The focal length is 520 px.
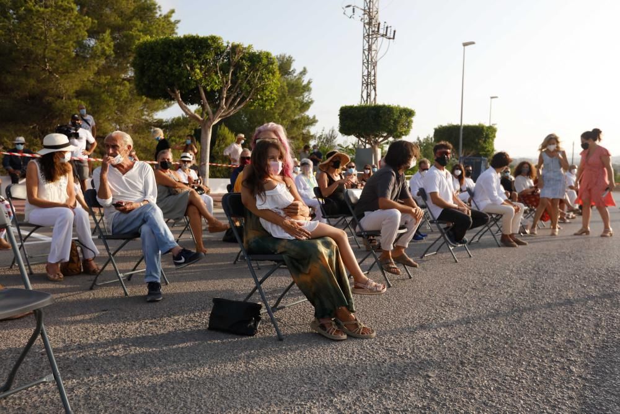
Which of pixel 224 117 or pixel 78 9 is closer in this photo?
pixel 224 117

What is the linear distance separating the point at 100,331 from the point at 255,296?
4.76 ft

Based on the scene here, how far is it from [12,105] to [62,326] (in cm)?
1963

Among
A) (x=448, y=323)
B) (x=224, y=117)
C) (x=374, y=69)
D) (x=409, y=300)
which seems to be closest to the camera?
(x=448, y=323)

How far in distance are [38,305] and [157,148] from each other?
874cm

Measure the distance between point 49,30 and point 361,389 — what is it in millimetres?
21114

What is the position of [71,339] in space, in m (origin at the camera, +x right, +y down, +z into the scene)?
(-1.62, 0.90, 3.49)

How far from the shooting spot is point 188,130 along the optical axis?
2608 centimetres

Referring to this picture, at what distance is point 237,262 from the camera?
6473 millimetres

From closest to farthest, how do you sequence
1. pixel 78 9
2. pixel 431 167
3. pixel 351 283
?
pixel 351 283 → pixel 431 167 → pixel 78 9

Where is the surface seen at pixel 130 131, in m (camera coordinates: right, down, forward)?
(-8.35, -3.49, 24.00)

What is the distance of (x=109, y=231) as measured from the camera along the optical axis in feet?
17.6

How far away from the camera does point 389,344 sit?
3.46 meters

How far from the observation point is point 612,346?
3.49 m

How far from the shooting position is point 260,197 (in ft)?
13.3

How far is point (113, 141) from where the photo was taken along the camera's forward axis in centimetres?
515

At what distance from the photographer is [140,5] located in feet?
78.2

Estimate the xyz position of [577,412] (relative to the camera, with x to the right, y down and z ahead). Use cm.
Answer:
(131, 100, 252)

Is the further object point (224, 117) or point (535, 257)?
point (224, 117)

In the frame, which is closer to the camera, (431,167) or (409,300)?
(409,300)

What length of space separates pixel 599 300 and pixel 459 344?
82.7 inches

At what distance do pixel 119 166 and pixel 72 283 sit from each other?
1.27 meters

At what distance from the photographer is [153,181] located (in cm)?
546
